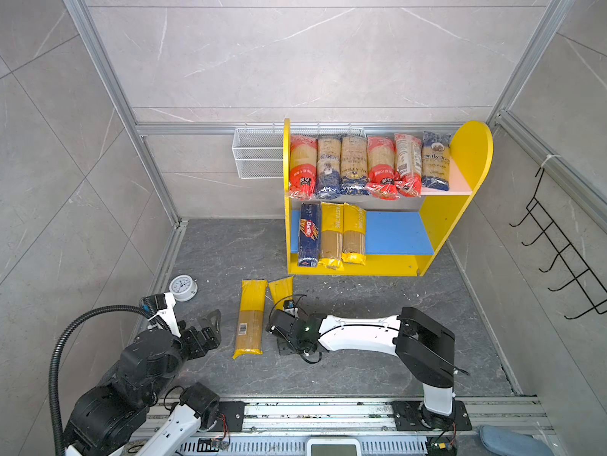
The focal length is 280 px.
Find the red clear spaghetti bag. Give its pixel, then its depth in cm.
(303, 151), 79.4 cm
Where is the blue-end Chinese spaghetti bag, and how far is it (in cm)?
(354, 181), 70.5 cm
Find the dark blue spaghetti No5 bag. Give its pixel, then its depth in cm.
(310, 224), 95.9 cm
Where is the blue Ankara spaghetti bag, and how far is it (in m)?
(436, 146), 0.820 m
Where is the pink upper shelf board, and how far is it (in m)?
(458, 187), 0.737 m
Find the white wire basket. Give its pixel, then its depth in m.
(261, 146), 0.939 m
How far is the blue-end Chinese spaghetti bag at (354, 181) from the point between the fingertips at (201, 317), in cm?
49.6
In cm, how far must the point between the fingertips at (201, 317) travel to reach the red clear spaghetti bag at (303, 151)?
51.7
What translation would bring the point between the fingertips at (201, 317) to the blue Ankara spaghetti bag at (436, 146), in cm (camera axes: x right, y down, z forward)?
63.3, -45.5, 19.1
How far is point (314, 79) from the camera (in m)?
0.83
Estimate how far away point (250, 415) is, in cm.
76.3
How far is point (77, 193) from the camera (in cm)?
71.2
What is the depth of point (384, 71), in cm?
81.4
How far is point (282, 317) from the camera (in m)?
0.67
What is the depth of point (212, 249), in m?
1.14
